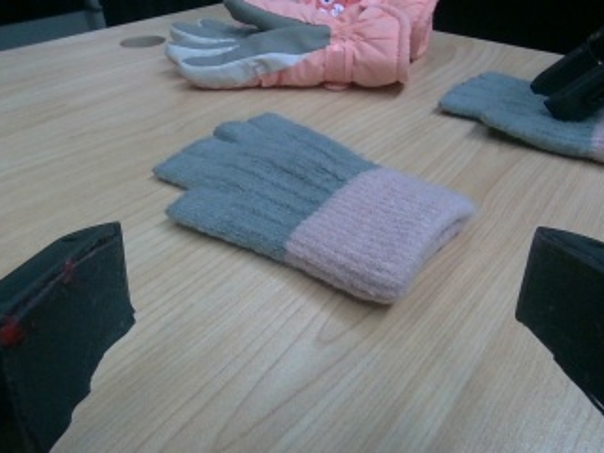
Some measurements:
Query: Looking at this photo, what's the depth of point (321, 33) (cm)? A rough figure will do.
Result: about 32 centimetres
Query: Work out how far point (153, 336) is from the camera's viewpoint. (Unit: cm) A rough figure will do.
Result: about 15 centimetres
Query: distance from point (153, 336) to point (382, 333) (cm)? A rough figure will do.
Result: about 9 centimetres
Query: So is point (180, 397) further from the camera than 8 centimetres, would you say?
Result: yes
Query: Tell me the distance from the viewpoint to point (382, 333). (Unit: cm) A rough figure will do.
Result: about 15 centimetres
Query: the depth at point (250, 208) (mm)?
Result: about 194 millimetres
